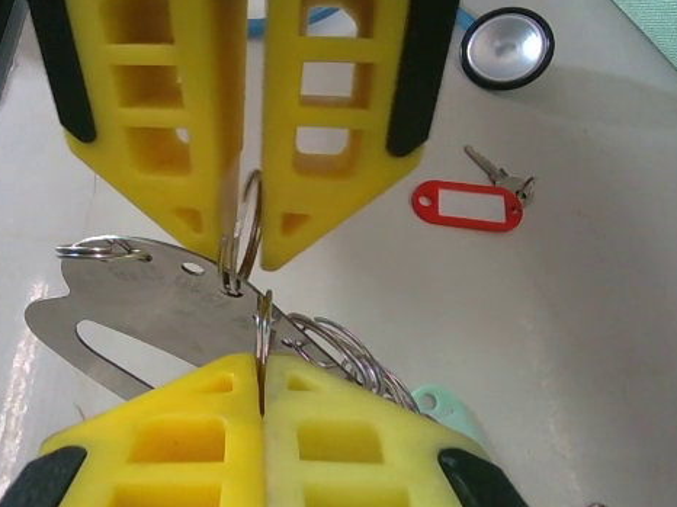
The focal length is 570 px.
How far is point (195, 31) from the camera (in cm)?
8.2
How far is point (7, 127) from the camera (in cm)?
28.1
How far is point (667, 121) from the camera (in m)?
0.29
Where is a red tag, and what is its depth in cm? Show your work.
Location: (426, 196)
Edges: (411, 200), (522, 212)
Size in the image = sqrt((522 - 411)^2 + (212 - 200)^2) = 112 px
Real size ≈ 5.0 cm
Distance from the camera = focal length * real size / size in the image = 570 * 5.0 / 112 = 25.4 cm
